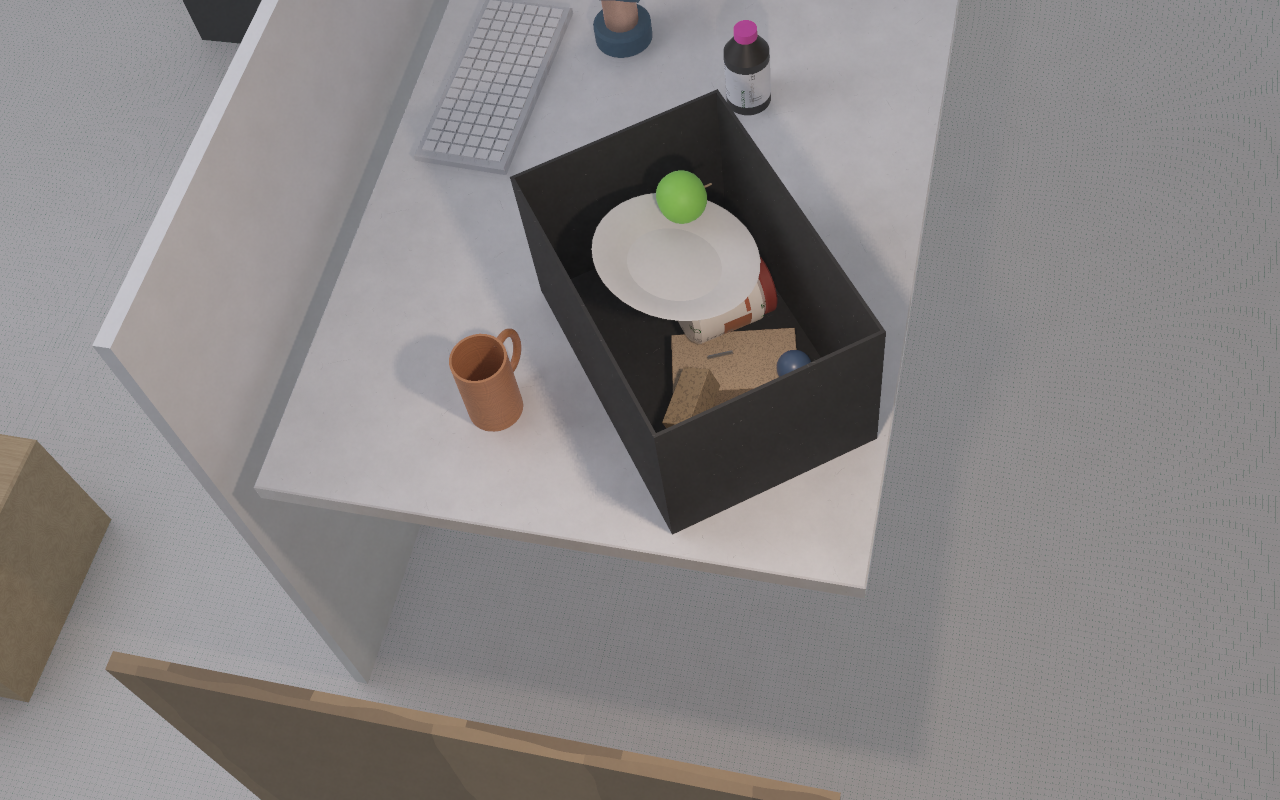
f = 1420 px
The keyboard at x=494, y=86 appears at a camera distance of 6 ft.
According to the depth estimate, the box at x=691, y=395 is 5 ft from the camera.
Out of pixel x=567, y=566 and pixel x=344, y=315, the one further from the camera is pixel x=567, y=566.
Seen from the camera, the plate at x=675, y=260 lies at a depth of 5 ft.
